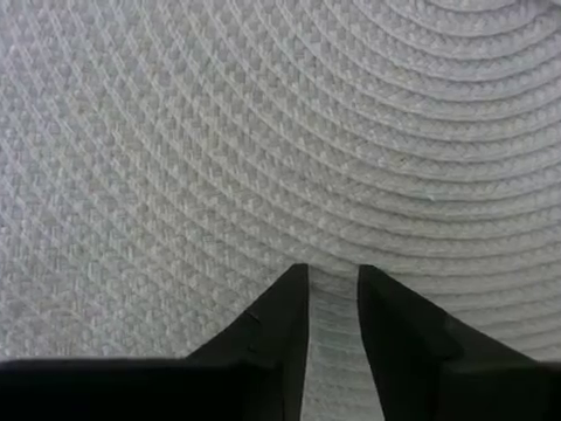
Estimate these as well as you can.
For the fingers to line up with the white cloth near (182, 145), the hand should shift 1.7 inches left.
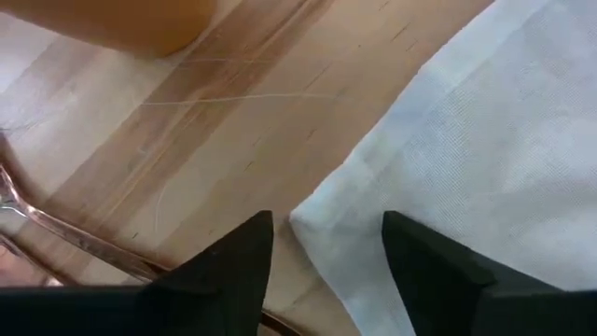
For the fingers to line up with the white cloth near (473, 160), the hand should shift 2.1 inches right.
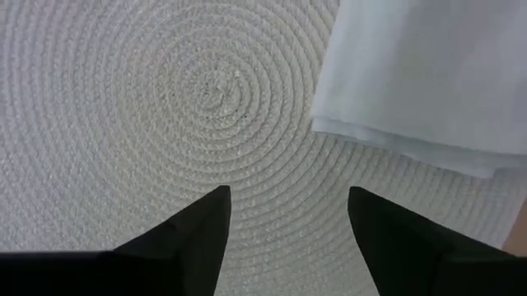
For the fingers to line up with the cloth near (422, 91), the hand should shift 3.1 inches right.
